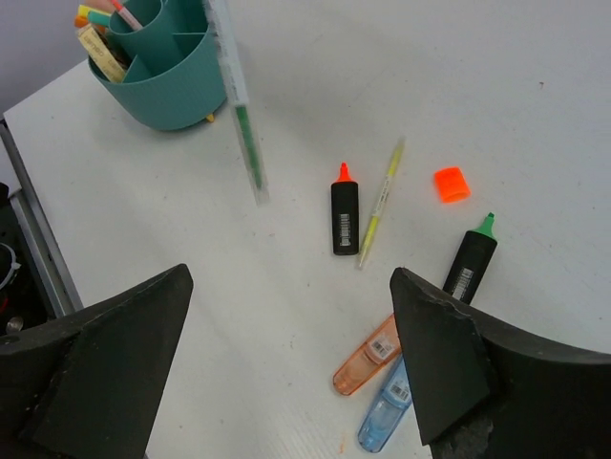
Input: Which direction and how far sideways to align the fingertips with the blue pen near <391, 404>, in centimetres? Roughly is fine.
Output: 7 centimetres to the right
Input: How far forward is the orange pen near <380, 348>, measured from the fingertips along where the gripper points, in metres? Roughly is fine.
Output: 0.04 metres
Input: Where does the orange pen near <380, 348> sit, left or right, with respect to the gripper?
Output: right
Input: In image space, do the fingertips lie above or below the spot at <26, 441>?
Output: above
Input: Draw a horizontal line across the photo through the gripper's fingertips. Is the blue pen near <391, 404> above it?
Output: no
